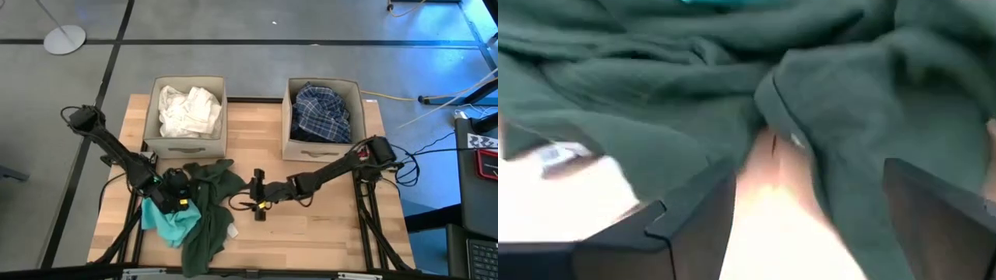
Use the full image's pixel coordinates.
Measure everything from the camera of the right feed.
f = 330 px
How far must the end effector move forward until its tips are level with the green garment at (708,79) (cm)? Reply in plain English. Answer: In the pointing direction, the distance still to close between the jaws and the green garment at (708,79) is 14.1cm.
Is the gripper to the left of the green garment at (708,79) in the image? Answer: No
